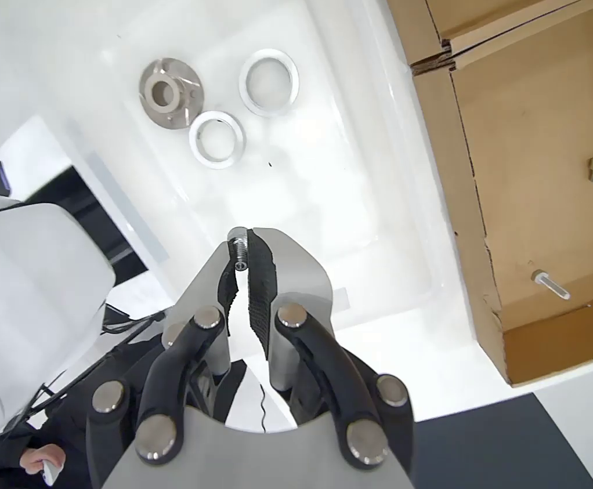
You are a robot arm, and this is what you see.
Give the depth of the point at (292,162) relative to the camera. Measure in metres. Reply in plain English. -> From the viewpoint of this photo, the point at (292,162) is 0.261 metres away.
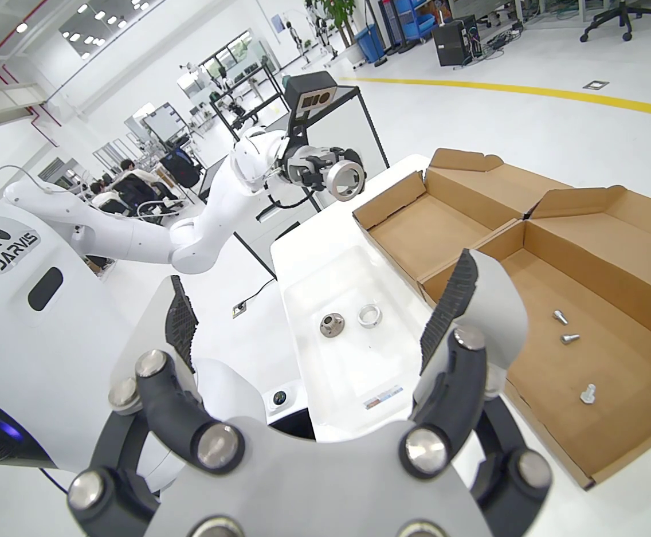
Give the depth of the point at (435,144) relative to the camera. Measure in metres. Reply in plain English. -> From the viewpoint of this photo, the point at (435,144) is 2.300 metres away.
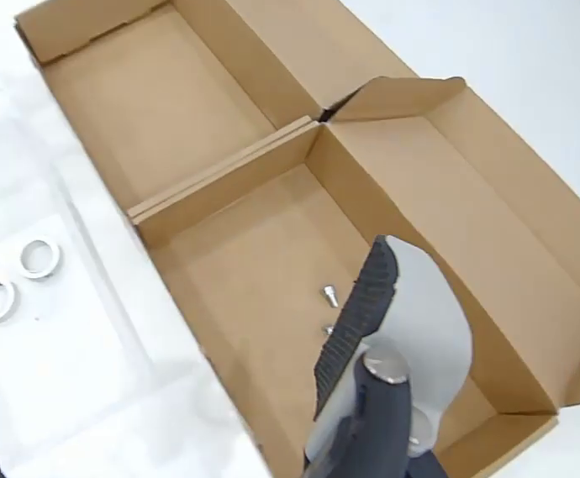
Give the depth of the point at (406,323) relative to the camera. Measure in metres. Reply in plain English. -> From the viewpoint of this photo, the point at (406,323) is 0.091 metres away.
